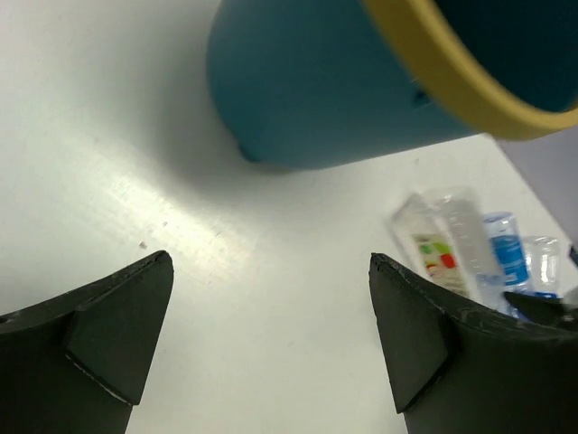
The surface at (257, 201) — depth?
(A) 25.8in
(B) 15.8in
B

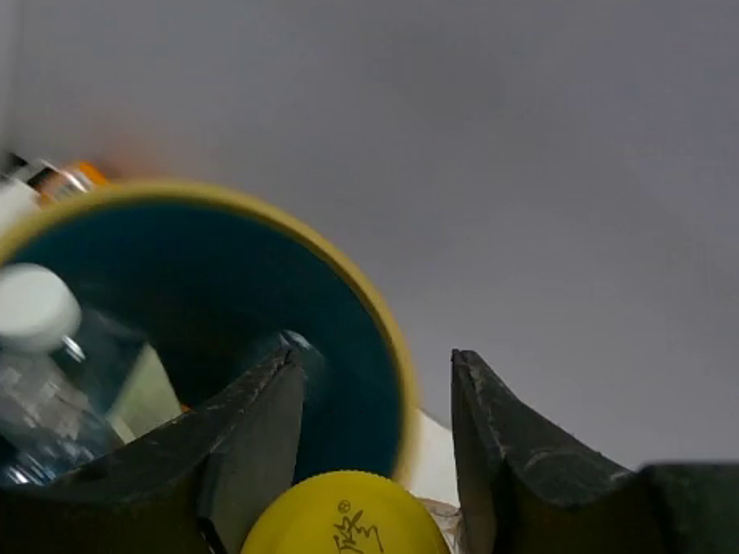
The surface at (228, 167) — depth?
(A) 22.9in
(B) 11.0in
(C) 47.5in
A

